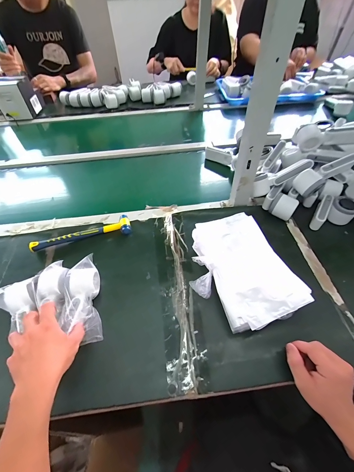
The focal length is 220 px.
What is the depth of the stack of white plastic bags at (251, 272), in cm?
46.8
